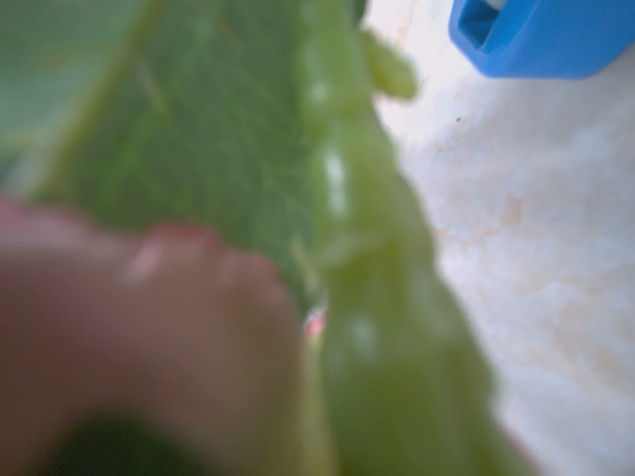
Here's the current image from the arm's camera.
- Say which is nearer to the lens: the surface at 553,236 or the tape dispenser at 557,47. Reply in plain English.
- Of the surface at 553,236 and the tape dispenser at 557,47, nearest the camera position is the tape dispenser at 557,47.
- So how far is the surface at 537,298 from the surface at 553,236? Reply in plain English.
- A string stretched from the surface at 537,298 to the surface at 553,236 would measure 3.6 centimetres.
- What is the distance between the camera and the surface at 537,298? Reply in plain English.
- Seen from the camera, the surface at 537,298 lies at a depth of 16.8 centimetres.
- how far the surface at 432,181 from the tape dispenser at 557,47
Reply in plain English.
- The actual distance between the surface at 432,181 and the tape dispenser at 557,47 is close to 15.2 centimetres.
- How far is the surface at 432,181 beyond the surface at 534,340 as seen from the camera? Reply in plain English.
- Taking the surface at 534,340 as the reference, the surface at 432,181 is farther away by 9.1 centimetres.
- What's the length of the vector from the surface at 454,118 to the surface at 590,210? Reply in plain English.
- The distance of the surface at 454,118 from the surface at 590,210 is about 11.9 centimetres.
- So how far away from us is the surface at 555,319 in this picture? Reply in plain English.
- The z-distance from the camera to the surface at 555,319 is 15.9 centimetres.
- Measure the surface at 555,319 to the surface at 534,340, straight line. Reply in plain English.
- The actual distance between the surface at 555,319 and the surface at 534,340 is close to 2.1 centimetres.
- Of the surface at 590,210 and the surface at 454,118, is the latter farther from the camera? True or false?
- true
